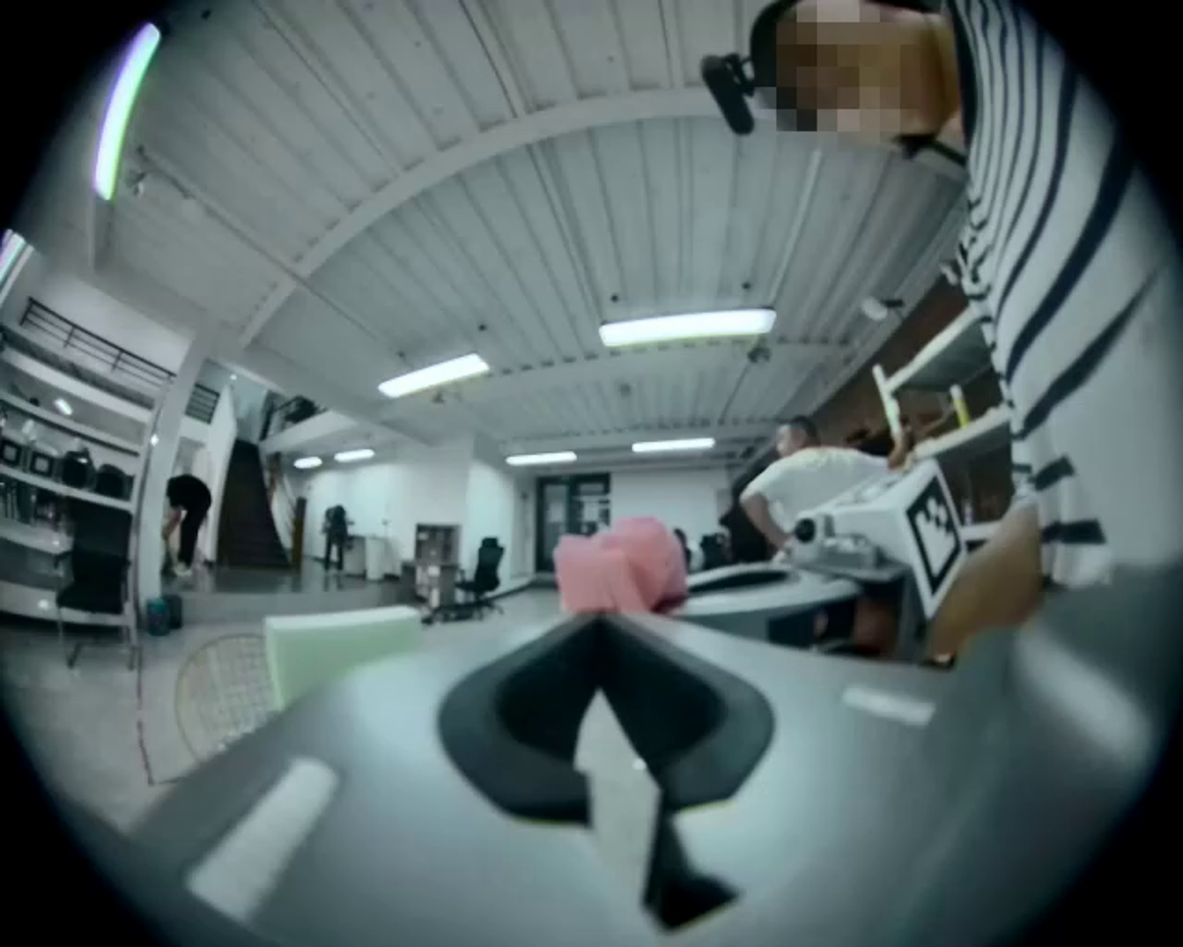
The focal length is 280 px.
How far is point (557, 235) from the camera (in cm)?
138.3
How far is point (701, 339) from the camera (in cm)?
235.4
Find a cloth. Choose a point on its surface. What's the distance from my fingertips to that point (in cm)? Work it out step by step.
Where the fingertips would meet: at (612, 601), depth ≈ 11.0 cm
Cloth: at (620, 566), depth ≈ 12.5 cm
Ahead = object depth - fingertip depth = 12.5 - 11.0 = 1.5 cm
Right of the fingertips ≈ 0.4 cm
Down from the fingertips ≈ -1.0 cm
Straight-line distance = √(ahead² + right² + down²) = √(1.5² + 0.4² + (-1.0)²) = 1.8 cm
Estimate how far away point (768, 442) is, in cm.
405.7
